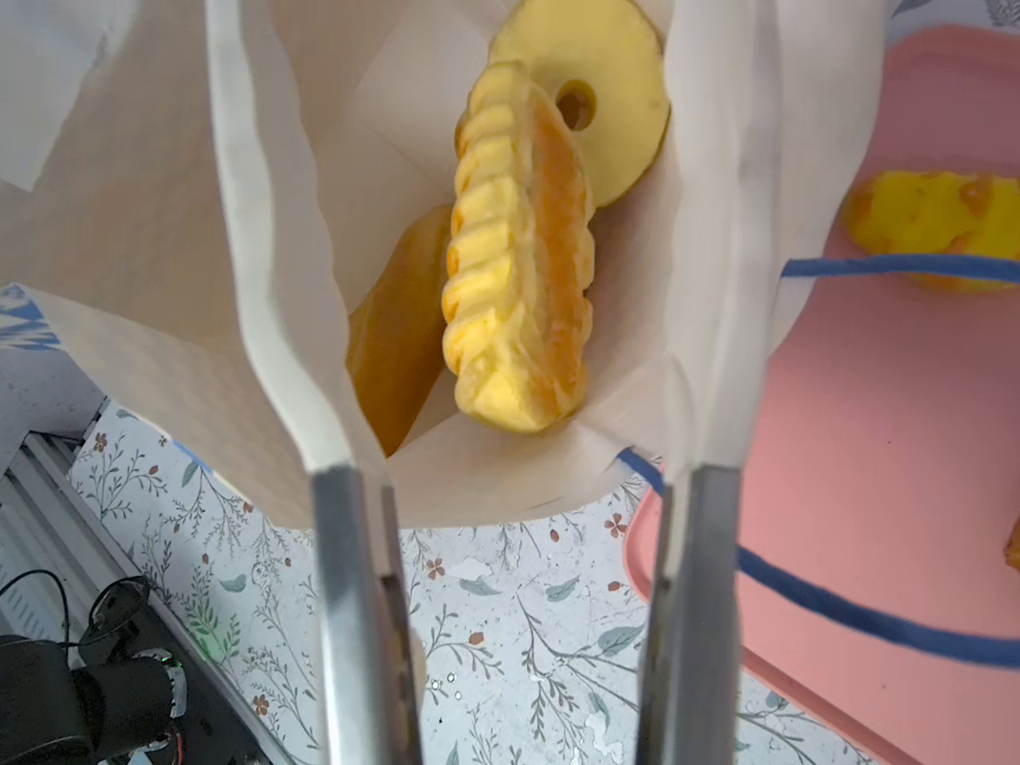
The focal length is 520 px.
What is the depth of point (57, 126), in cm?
14.8
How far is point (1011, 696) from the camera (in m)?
0.260
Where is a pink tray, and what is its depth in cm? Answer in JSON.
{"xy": [931, 399], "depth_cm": 29.3}
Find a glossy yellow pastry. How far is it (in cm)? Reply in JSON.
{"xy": [521, 255], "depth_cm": 17.5}
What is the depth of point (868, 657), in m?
0.281
